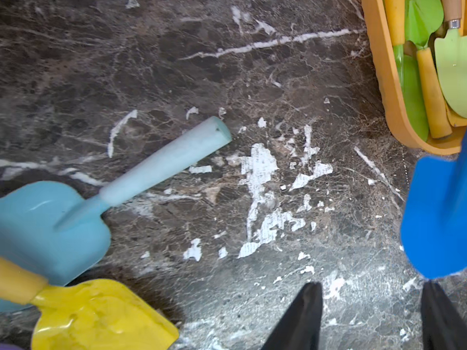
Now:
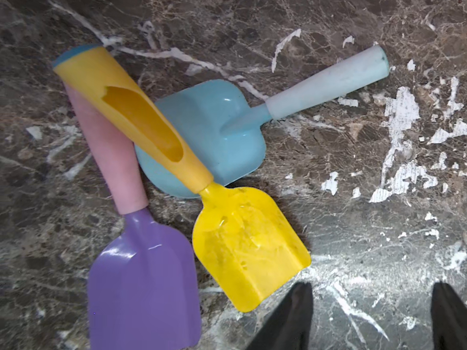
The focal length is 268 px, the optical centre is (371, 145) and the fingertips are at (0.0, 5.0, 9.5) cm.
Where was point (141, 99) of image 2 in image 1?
out of view
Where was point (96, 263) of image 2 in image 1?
out of view
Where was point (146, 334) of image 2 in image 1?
out of view
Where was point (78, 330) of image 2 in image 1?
out of view
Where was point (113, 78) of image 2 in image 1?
out of view
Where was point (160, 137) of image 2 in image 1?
out of view
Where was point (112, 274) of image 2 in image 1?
out of view
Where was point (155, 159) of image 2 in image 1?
out of view
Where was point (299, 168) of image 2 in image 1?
[156, 244]
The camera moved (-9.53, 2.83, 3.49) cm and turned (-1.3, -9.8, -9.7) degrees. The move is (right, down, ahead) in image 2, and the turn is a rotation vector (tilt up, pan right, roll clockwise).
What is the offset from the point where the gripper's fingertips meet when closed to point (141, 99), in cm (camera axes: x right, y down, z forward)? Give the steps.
Match in image 1: out of view, so can't triangulate
Depth by eye ≈ 16.8 cm
Right of the camera ≈ -14.4 cm
Down from the camera ≈ -2.7 cm
Offset = (right, down, depth) - fingertips = (-14.4, -2.7, 16.8) - (0.0, 5.0, 9.5) = (-14.4, -7.7, 7.3) cm
Between the fingers? no
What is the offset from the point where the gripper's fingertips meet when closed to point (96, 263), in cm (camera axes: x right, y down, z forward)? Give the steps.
Match in image 1: out of view, so can't triangulate
Depth by eye ≈ 19.3 cm
Right of the camera ≈ -19.9 cm
Down from the camera ≈ 8.0 cm
Offset = (right, down, depth) - fingertips = (-19.9, 8.0, 19.3) - (0.0, 5.0, 9.5) = (-19.9, 3.0, 9.8) cm
Between the fingers? no
